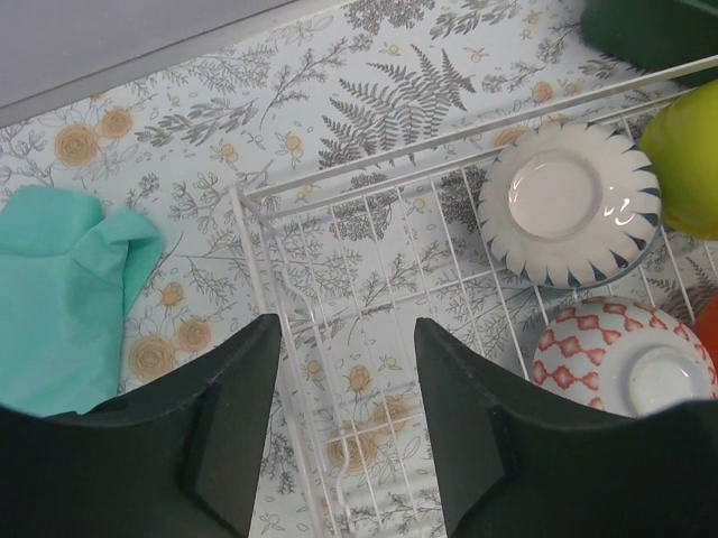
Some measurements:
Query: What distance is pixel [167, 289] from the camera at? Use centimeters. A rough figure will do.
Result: 37 cm
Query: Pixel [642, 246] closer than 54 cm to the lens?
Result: yes
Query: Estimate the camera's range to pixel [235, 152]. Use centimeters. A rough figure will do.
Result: 38 cm
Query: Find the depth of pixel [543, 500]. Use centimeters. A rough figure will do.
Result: 6 cm
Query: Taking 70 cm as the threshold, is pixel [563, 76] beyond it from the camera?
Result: no
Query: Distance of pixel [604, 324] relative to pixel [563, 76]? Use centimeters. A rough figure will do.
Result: 23 cm
